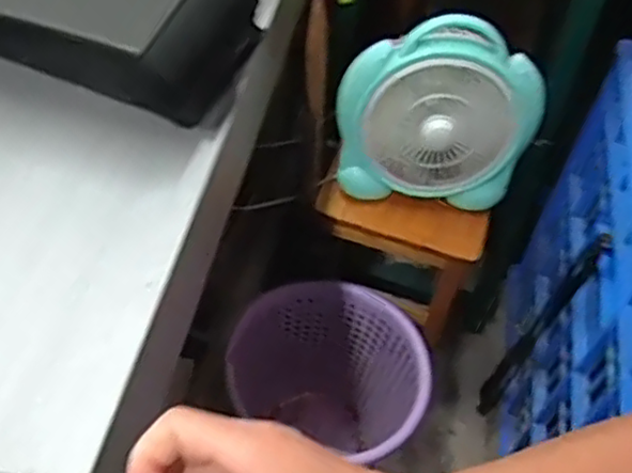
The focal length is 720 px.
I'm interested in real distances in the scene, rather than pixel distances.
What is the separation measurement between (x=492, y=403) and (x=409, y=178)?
16.91 inches

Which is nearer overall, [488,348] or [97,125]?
[97,125]

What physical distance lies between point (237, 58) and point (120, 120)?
12.7 centimetres

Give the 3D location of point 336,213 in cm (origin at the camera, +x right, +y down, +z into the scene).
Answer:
(2.6, -3.1, 94.2)

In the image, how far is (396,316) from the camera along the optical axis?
40.34 inches

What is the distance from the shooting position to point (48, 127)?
1.857 ft

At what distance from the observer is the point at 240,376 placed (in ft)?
3.677

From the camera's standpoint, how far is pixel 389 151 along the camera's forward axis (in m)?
0.899

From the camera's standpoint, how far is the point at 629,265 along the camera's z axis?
772 mm

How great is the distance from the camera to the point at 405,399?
3.648 ft

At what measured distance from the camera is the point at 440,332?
4.208ft

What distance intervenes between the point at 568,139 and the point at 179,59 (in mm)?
762

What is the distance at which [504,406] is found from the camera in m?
1.136

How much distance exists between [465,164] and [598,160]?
0.639 feet

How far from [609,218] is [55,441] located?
684 mm

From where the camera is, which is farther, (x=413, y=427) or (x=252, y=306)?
(x=252, y=306)

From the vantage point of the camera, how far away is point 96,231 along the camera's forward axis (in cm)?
51.1

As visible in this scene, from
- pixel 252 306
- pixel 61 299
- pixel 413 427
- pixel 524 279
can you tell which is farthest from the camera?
pixel 524 279

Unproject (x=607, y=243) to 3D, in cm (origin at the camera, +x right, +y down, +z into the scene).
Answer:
(32.6, 0.9, 81.6)

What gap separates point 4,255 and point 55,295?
5.0 centimetres

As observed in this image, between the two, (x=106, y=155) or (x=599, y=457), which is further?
(x=106, y=155)

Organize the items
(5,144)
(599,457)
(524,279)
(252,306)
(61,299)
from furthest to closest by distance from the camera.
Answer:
(524,279) > (252,306) > (5,144) > (61,299) > (599,457)

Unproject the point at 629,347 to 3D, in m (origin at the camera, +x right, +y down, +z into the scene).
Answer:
(0.312, 0.111, 0.727)
